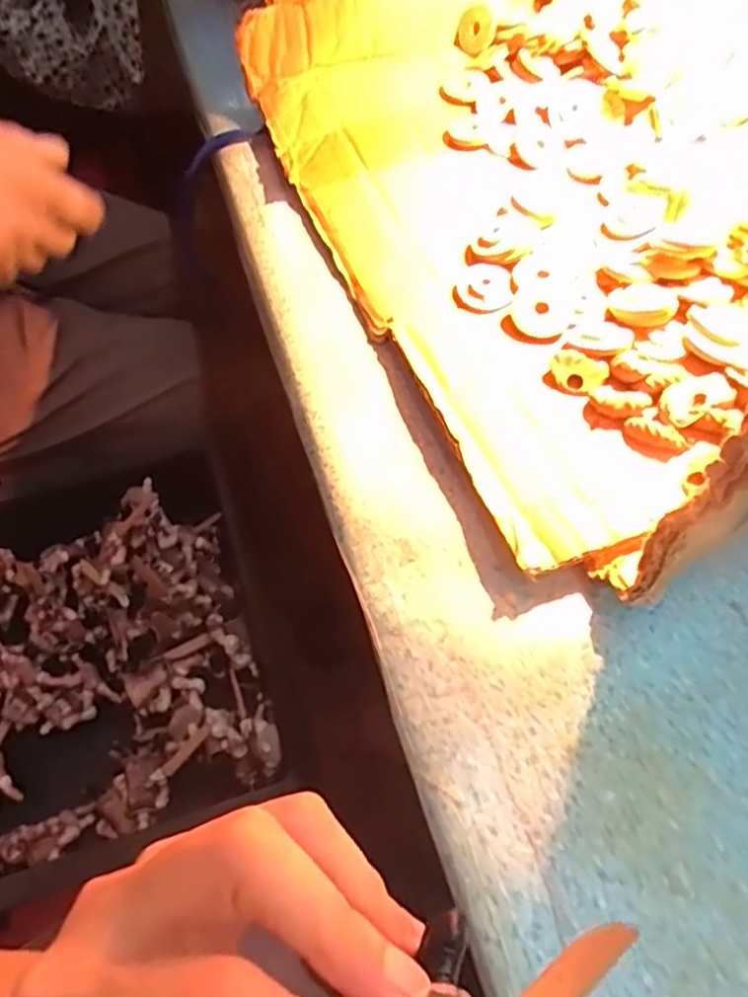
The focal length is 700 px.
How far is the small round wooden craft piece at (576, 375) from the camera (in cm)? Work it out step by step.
Edge pixels: (550, 361), (604, 382)
Real size: about 2.5 cm
Apparent size = sqrt((604 - 550)^2 + (382 - 361)^2) = 58 px
Distance = focal length * real size / apparent size = 700 * 2.5 / 58 = 30.2 cm
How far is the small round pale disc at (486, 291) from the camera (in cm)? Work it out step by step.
Edge pixels: (452, 293), (513, 293)
Real size: about 2.9 cm
Apparent size = 513 - 452 = 61 px
Distance = focal length * real size / apparent size = 700 * 2.9 / 61 = 33.3 cm
